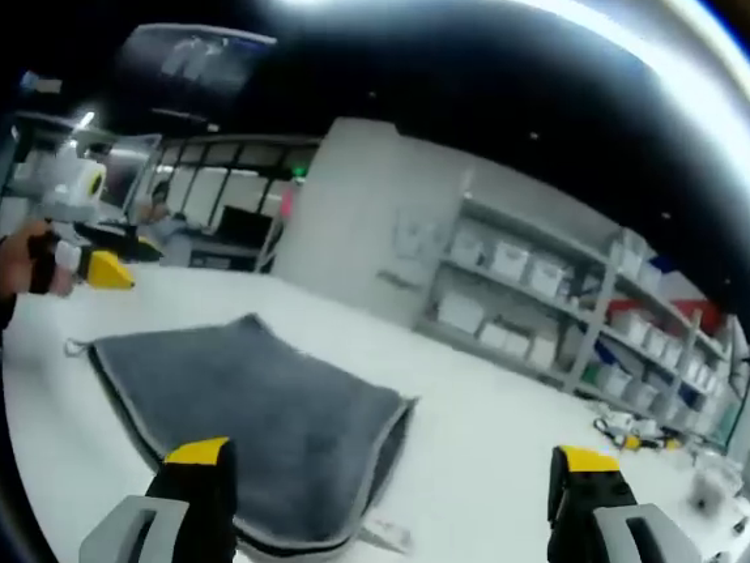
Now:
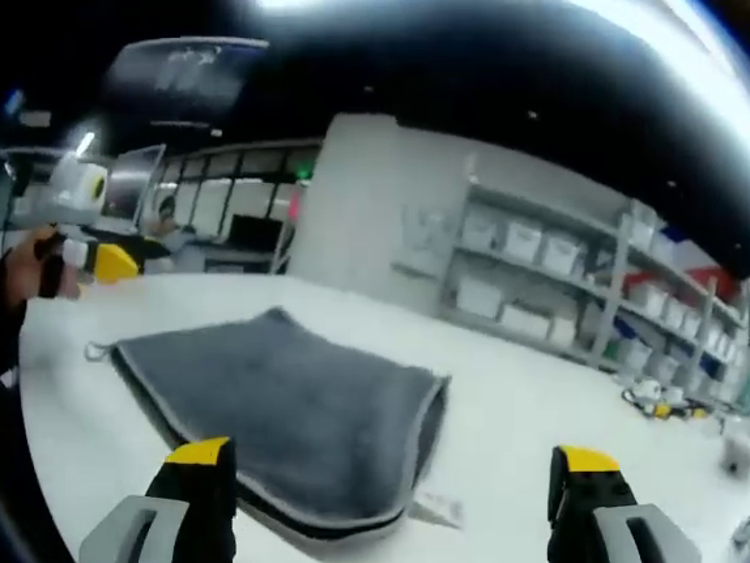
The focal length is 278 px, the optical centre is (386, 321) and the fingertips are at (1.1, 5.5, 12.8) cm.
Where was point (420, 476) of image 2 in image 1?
[372, 502]
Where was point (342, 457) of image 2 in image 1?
[303, 477]
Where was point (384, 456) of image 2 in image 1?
[344, 478]
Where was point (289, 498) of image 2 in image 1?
[247, 515]
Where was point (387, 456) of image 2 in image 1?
[347, 478]
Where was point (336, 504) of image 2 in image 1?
[290, 525]
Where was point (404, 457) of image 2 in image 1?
[361, 481]
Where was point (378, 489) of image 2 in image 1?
[335, 511]
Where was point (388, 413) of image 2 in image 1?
[352, 433]
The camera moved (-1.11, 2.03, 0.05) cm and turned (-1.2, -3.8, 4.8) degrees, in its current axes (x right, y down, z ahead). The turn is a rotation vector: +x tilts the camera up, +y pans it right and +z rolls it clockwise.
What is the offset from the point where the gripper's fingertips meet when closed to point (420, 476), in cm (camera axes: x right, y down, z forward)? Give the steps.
Same point in image 1: (372, 502)
Lens distortion: too large to triangulate
Depth by eye ~ 19.1 cm
Right of the camera ~ 2.6 cm
Down from the camera ~ 12.0 cm
From the fingertips = (right, down, depth) - fingertips = (2.6, 12.0, 19.1) - (1.1, 5.5, 12.8) = (1.5, 6.5, 6.3) cm
Would the fingertips close on that exact spot? no
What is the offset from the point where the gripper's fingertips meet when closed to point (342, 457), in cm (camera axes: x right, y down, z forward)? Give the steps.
Same point in image 1: (303, 477)
Lens distortion: too large to triangulate
Depth by eye ~ 19.3 cm
Right of the camera ~ -3.3 cm
Down from the camera ~ 10.5 cm
From the fingertips = (right, down, depth) - fingertips = (-3.3, 10.5, 19.3) - (1.1, 5.5, 12.8) = (-4.4, 5.0, 6.5) cm
Would the fingertips close on that exact spot? no
